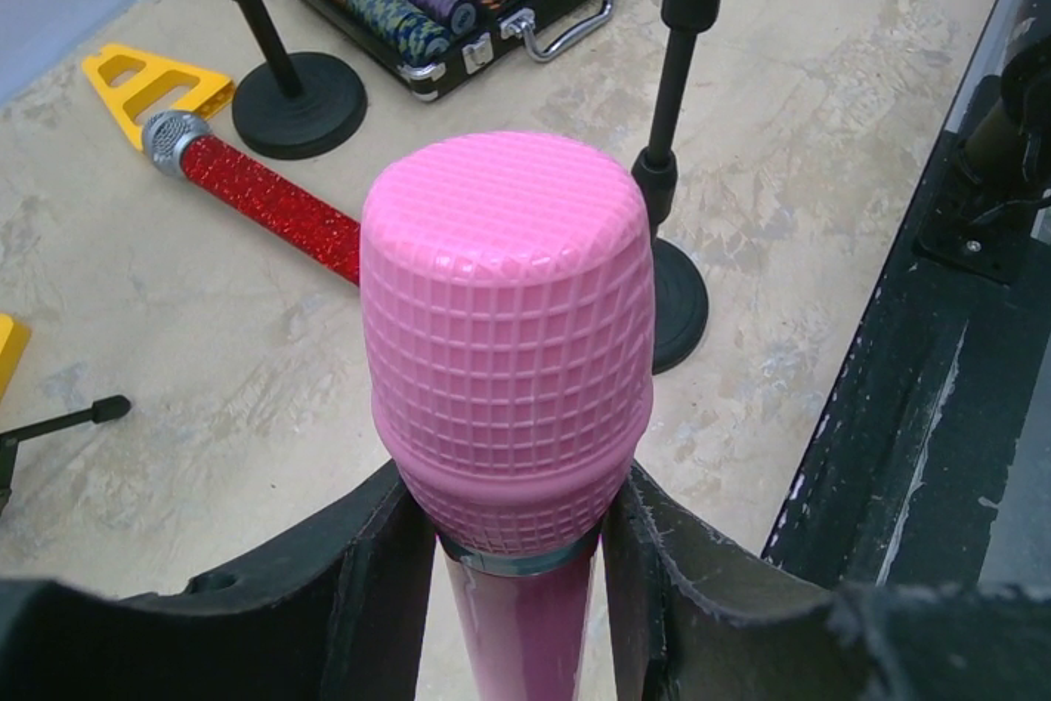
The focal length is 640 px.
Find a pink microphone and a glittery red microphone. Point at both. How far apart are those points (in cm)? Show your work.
Pink microphone: at (506, 271), depth ~ 7.2 cm
Glittery red microphone: at (192, 157), depth ~ 46.2 cm
Offset across the image ~ 29.2 cm
Depth offset = 46.2 - 7.2 = 39.0 cm
Total distance = sqrt(offset across the image**2 + depth offset**2) = sqrt(29.2**2 + 39.0**2) = 48.7 cm
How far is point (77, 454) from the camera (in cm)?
40.7
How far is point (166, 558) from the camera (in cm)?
38.0
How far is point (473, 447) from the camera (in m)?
0.09
